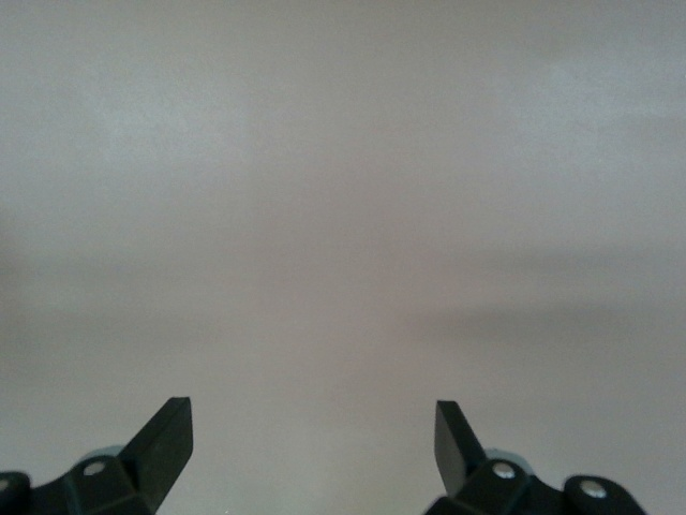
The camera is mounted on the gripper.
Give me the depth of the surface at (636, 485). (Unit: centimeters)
58 centimetres
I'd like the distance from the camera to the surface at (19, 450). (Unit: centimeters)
61 centimetres
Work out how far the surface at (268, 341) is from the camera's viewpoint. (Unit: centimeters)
56 centimetres
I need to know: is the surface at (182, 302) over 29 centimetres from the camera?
yes
